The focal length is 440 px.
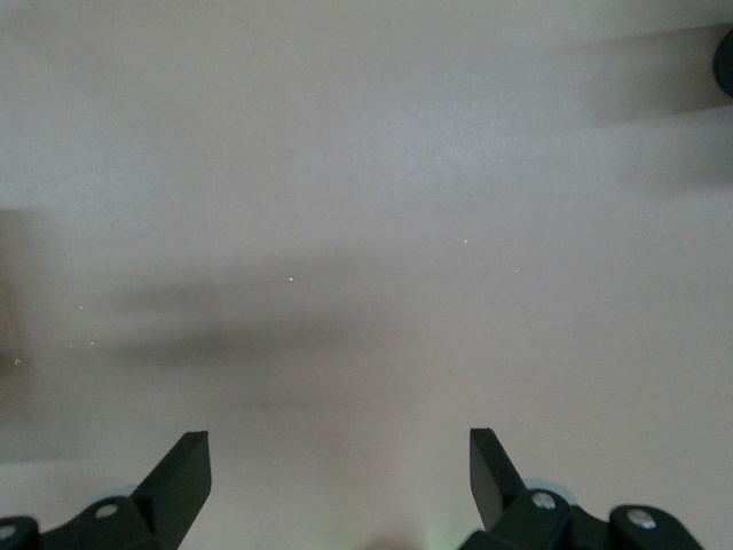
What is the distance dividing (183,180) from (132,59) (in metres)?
0.165

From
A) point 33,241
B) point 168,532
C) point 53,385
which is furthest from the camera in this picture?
point 53,385

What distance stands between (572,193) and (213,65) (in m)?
0.496

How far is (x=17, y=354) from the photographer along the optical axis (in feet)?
2.163

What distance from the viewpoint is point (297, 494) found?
68.7 centimetres

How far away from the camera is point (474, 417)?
65.0 cm

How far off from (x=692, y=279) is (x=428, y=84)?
44.2 cm

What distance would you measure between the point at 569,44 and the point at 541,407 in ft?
1.605

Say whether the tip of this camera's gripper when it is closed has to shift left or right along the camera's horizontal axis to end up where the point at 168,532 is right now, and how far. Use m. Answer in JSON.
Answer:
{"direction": "left", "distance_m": 0.043}

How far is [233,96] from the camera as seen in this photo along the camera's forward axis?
57.5cm

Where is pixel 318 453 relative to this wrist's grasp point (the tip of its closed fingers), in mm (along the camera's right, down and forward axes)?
(-66, 208, 507)

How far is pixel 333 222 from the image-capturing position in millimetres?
602

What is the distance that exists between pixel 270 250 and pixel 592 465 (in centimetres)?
57.0

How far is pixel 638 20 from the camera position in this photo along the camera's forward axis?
21.22 inches

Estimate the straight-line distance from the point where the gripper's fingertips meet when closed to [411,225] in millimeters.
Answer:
459

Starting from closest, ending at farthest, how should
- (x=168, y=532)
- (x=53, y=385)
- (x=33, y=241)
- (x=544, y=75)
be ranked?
(x=168, y=532)
(x=544, y=75)
(x=33, y=241)
(x=53, y=385)

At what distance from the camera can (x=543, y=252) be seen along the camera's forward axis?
59.9cm

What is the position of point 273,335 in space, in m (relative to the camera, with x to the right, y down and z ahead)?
(-0.138, 0.084, 0.637)

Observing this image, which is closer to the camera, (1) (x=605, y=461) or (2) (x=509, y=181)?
(2) (x=509, y=181)

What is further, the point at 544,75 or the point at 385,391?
the point at 385,391

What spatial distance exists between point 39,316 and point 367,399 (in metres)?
0.497

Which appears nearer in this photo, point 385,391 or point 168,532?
point 168,532

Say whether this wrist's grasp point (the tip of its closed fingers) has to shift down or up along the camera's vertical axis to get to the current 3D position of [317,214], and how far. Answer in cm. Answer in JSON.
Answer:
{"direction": "up", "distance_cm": 14.4}

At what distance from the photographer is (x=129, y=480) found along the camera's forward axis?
0.694m

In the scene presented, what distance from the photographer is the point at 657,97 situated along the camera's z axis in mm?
555

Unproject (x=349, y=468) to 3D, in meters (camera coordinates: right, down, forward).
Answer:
(-0.030, 0.292, 0.674)

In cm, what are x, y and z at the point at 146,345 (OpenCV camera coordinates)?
(-32.8, 10.1, 64.8)
